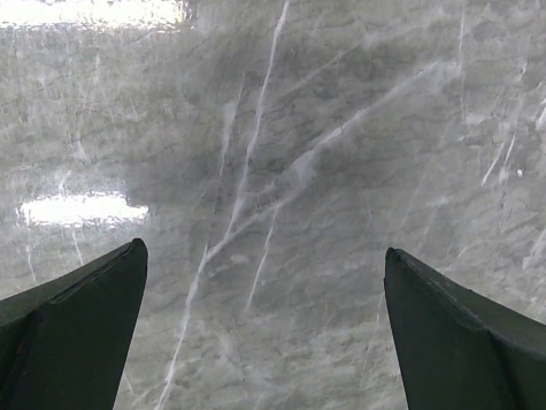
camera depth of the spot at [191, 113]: 20.2cm
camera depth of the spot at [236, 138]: 20.9cm
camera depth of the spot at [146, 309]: 22.9cm
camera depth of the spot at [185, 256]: 22.4cm
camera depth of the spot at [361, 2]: 19.9cm
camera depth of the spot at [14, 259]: 21.0cm
